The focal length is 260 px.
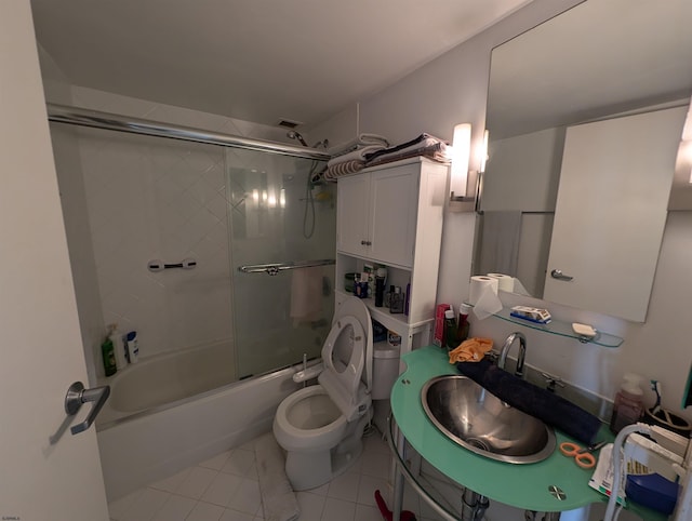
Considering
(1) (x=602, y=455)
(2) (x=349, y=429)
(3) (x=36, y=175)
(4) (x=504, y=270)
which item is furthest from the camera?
(2) (x=349, y=429)

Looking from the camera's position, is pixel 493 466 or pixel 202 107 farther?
pixel 202 107

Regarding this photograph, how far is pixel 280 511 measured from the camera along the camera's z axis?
1.28 m

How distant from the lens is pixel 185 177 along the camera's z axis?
6.65 ft

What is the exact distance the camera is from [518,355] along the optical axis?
3.43 ft

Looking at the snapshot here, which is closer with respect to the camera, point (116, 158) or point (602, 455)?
point (602, 455)

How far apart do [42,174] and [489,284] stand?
4.67 ft

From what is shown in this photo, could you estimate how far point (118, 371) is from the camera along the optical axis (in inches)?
71.5

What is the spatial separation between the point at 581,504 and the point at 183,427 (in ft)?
5.81

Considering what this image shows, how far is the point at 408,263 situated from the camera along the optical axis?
125cm

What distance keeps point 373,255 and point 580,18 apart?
115 cm

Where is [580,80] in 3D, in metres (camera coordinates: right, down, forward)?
(0.79, -0.61, 0.88)

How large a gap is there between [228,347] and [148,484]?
100 centimetres

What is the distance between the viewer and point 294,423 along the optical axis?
1527 mm

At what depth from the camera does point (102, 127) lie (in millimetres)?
1214

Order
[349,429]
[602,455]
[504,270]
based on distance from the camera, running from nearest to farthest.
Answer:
[602,455]
[504,270]
[349,429]

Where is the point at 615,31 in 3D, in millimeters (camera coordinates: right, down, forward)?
(838, -711, 806)

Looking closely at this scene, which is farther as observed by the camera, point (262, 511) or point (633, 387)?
point (262, 511)

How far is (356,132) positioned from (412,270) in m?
1.18

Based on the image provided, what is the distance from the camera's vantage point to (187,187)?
204 centimetres

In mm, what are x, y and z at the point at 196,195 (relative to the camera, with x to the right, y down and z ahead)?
(-1201, -524, 2080)

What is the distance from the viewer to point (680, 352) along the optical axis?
72 cm

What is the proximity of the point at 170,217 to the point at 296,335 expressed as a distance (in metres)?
1.34
